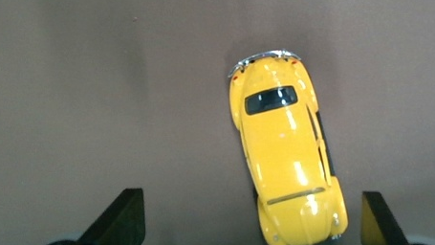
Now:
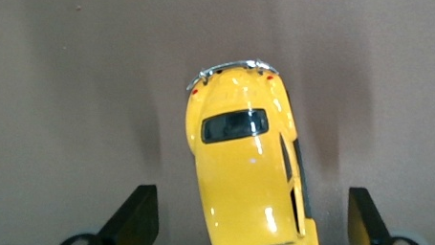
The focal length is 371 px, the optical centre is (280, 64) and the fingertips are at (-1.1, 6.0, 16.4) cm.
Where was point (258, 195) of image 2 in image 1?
[293, 151]
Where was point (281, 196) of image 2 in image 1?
[311, 152]
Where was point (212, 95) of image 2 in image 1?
[250, 79]
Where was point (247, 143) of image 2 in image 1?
[280, 112]
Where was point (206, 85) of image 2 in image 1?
[244, 72]
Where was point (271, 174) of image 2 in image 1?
[302, 135]
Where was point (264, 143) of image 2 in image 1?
[294, 111]
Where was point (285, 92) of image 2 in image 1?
[307, 74]
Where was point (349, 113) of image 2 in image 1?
[358, 88]
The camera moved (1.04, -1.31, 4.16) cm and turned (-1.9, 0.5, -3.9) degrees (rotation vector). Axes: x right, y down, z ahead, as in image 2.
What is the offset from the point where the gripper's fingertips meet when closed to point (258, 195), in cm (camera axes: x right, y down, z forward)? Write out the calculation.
Same point in image 1: (293, 151)
Lens distortion: small
Corrected for the turn = (293, 151) rotated by (1.9, -0.5, 3.9) degrees = (284, 139)
Shift in y = 139 − 195 = -56 px
Pixels from centre = 139 − 64 = 75 px
Depth = (focal length × move down − pixels from centre × move ahead) / shift = (371 × (-1.31) − 75 × 4.16) / (-56) = (-486.01 − 312) / (-56) = -798.01 / (-56) = 14.3 cm
Right of the camera = (x − centre x) × depth / focal length = (258 − 280) × 14.3 / 371 = -0.8 cm
Down from the camera = (y − centre y) × depth / focal length = (195 − 64) × 14.3 / 371 = 5.0 cm
Offset = (right, down, depth) − fingertips = (-0.8, 5.0, 14.3) − (-1.1, 6.0, 16.4) = (0.3, -1.0, -2.1) cm
If I closed now, would that point be between the fingertips? maybe
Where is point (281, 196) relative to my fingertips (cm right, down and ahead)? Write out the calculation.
Same point in image 1: (311, 152)
Lens distortion: small
Corrected for the turn = (311, 152) rotated by (1.9, -0.5, 3.9) degrees = (302, 141)
Shift in y = 141 − 196 = -55 px
Pixels from centre = 141 − 64 = 77 px
Depth = (focal length × move down − pixels from centre × move ahead) / shift = (371 × (-1.31) − 77 × 4.16) / (-55) = (-486.01 − 320.32) / (-55) = -806.33 / (-55) = 14.7 cm
Right of the camera = (x − centre x) × depth / focal length = (281 − 280) × 14.7 / 371 = 0.0 cm
Down from the camera = (y − centre y) × depth / focal length = (196 − 64) × 14.7 / 371 = 5.2 cm
Offset = (right, down, depth) − fingertips = (0.0, 5.2, 14.7) − (-1.1, 6.0, 16.4) = (1.1, -0.8, -1.7) cm
If I closed now, would that point be between the fingertips? yes
